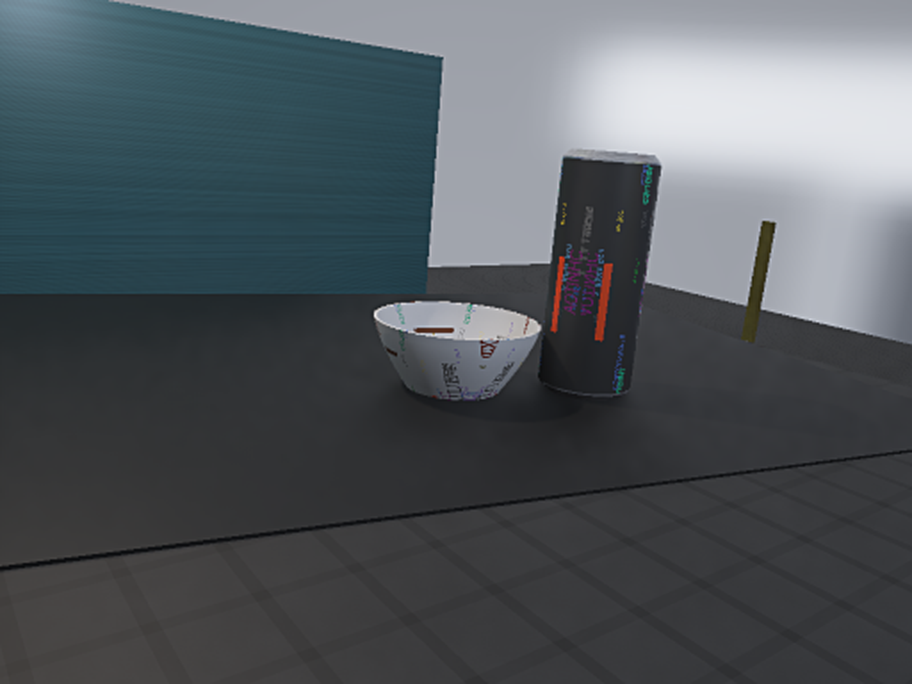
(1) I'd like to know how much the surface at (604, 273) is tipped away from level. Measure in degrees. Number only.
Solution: 90
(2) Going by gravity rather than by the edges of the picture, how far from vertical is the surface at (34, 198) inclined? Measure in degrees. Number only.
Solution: 0
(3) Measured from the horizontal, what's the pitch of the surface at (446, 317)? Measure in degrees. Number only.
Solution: 68
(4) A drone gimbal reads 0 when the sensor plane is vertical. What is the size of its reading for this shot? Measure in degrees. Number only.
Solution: 14
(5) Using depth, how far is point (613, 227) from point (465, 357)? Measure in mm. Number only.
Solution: 103
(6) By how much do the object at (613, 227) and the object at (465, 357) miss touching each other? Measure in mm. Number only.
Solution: 5
